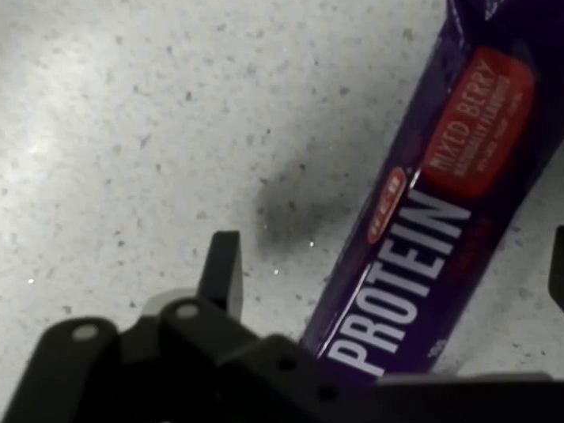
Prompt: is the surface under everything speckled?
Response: yes, it's a pale surface with dark specks.

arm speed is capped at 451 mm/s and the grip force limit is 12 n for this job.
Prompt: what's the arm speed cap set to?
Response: 451 mm/s

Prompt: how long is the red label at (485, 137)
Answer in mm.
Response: About 36 millimeters

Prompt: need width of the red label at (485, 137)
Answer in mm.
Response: About 20 millimeters

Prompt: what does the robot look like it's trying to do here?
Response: pick up a wrapped bar

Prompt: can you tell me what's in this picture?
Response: a black gripper is positioned over a purple protein bar wrapper with red labels, lying on a speckled white surface.

